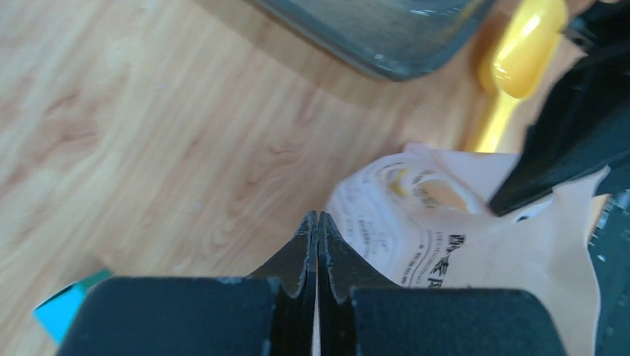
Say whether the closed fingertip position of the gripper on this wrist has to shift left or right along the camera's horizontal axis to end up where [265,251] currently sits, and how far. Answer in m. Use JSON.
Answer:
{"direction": "left", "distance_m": 0.055}

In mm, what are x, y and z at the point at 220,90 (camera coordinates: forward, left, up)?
(328, 103, 93)

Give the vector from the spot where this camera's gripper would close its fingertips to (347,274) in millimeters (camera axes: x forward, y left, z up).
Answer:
(-70, -8, -6)

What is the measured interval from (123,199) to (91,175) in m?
0.038

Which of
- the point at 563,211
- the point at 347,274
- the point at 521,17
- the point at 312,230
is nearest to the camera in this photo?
the point at 347,274

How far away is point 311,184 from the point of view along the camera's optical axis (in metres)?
0.337

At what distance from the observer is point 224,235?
324 mm

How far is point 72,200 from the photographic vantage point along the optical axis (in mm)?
307

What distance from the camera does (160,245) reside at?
1.037ft

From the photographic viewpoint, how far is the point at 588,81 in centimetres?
14.3

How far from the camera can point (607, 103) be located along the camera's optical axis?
0.454 feet

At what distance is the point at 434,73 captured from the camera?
358mm

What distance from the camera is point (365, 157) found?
0.346m

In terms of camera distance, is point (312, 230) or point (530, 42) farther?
point (530, 42)

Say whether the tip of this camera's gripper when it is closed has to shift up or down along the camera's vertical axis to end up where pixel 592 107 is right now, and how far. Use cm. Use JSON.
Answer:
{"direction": "up", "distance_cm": 5.0}

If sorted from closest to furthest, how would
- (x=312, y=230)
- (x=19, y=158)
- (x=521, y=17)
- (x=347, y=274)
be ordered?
(x=347, y=274) → (x=312, y=230) → (x=19, y=158) → (x=521, y=17)

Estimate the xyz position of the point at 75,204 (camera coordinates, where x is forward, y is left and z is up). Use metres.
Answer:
(0.307, 0.238, -0.022)

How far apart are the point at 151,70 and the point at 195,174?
11.4 cm

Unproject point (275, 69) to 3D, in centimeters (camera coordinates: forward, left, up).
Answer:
(33.6, 4.7, 11.7)

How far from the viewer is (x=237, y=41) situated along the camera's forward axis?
1.090 ft

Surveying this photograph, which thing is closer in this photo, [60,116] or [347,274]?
[347,274]

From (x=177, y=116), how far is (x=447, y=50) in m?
0.264

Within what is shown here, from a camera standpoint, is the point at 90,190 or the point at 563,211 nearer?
the point at 563,211

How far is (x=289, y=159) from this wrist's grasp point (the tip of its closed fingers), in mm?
193

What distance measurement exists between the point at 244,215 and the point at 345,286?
27.0cm

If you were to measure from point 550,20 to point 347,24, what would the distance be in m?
0.222

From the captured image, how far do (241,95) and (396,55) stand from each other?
0.519 ft
